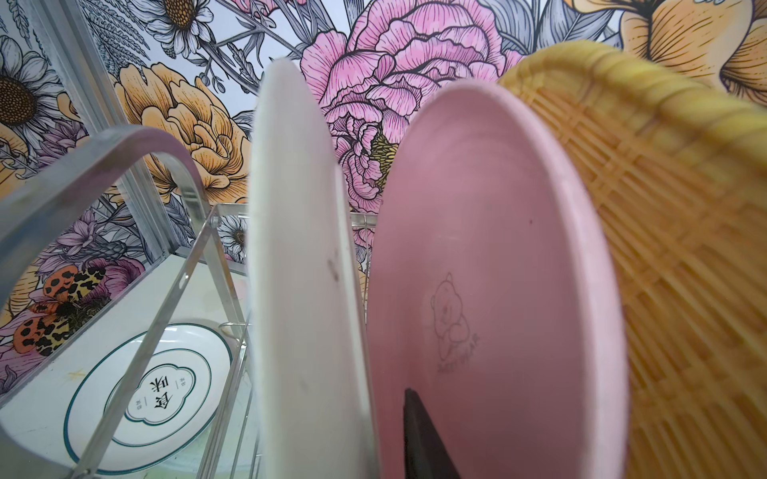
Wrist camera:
<question>How far in front of the tool tip does the dish rack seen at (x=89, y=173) sit along the gripper's axis, ignoring sideways offset (centimetres)? No need to be exact.</question>
<answer>Approx. 5cm</answer>
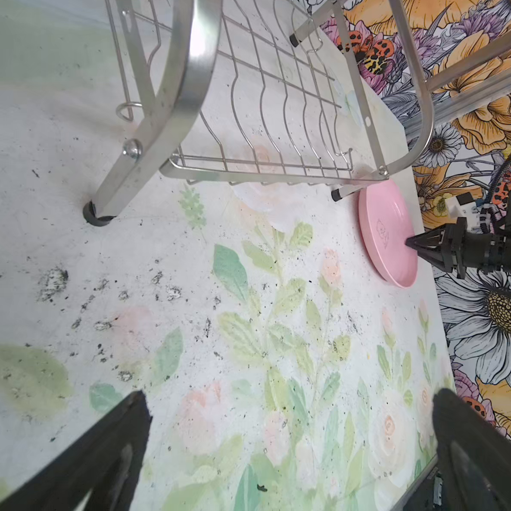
<question>How far in front of the tool tip does the steel dish rack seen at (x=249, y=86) sit along the gripper's axis, ignoring sideways offset (centimetres)? No need to be exact.</question>
<answer>Approx. 31cm</answer>
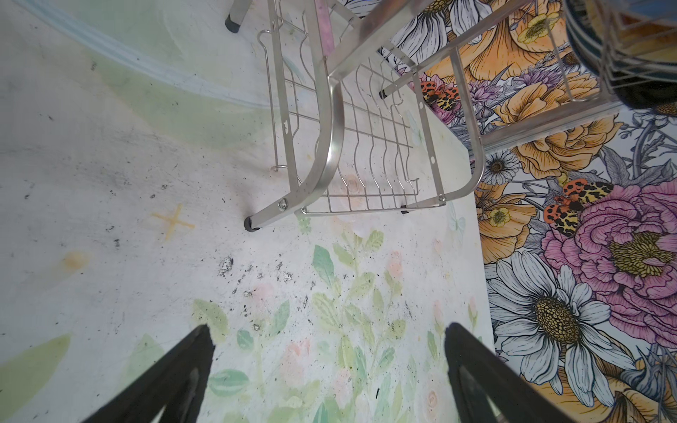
<question>How far in front of the tool tip does the yellow cross sit along the gripper's axis, ignoring sideways offset (centimetres)? No need to be exact.</question>
<answer>Approx. 12cm</answer>
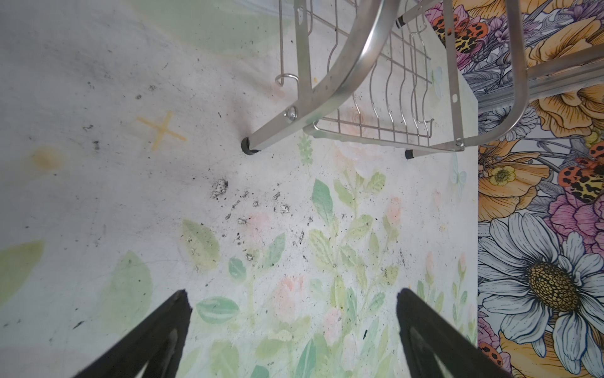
<question>How far in front of the tool tip does the yellow cross sit along the gripper's axis, ignoring sideways offset (centimetres)? No need to be exact.</question>
<answer>Approx. 10cm</answer>
